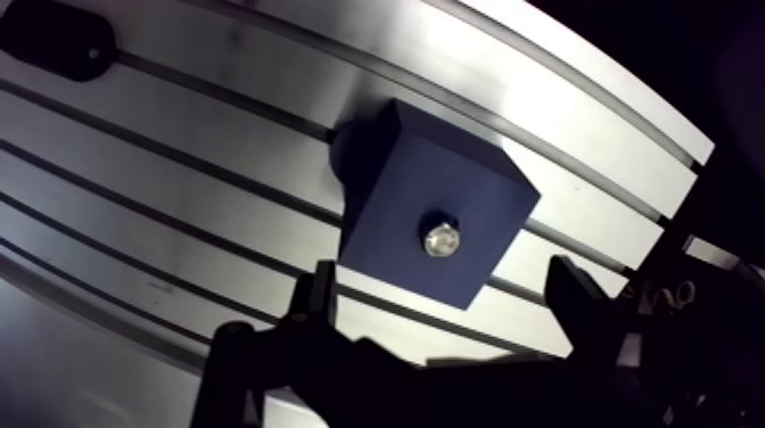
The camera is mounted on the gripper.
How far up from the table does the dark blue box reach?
7.1 cm

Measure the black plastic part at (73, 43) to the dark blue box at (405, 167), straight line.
22.0 cm

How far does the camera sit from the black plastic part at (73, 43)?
21.3 cm

